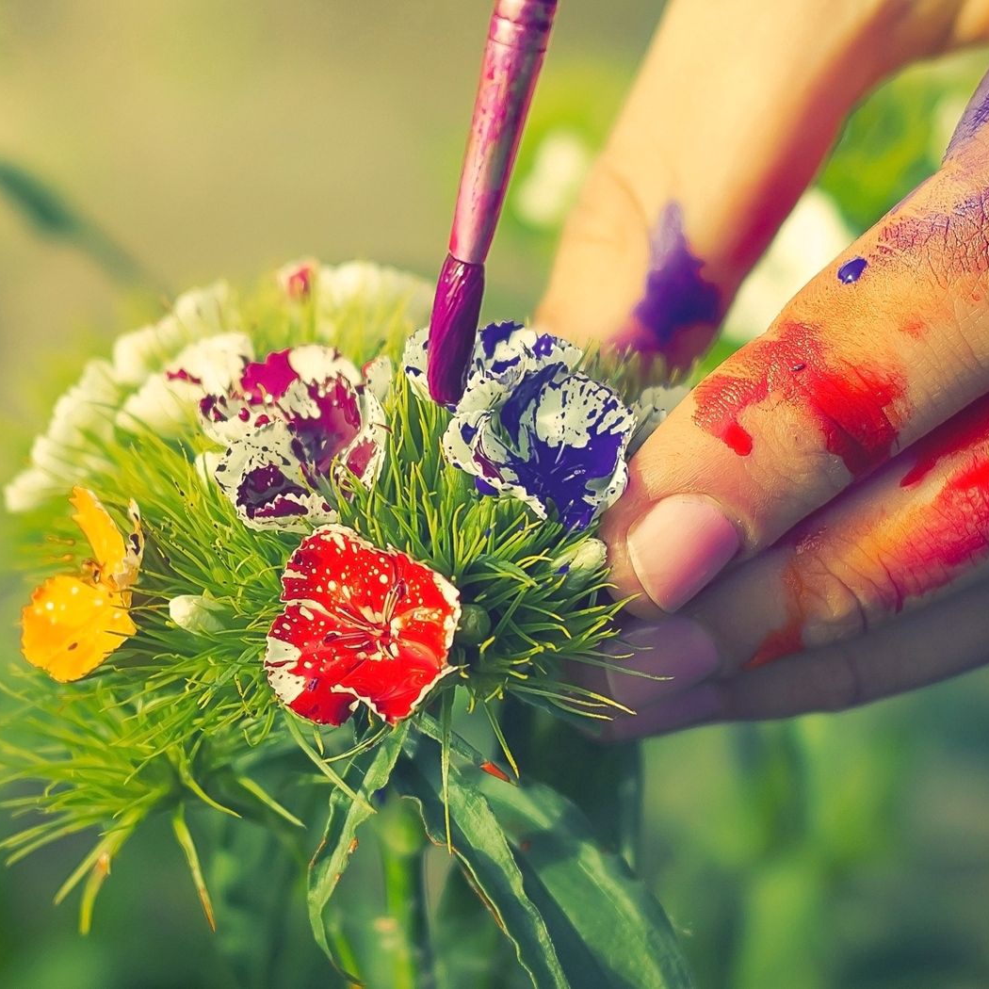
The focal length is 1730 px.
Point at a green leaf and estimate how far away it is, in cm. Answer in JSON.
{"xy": [483, 855], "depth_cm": 19.1}
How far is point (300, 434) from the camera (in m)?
0.19
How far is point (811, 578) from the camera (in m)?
0.22
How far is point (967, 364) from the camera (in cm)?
20.5
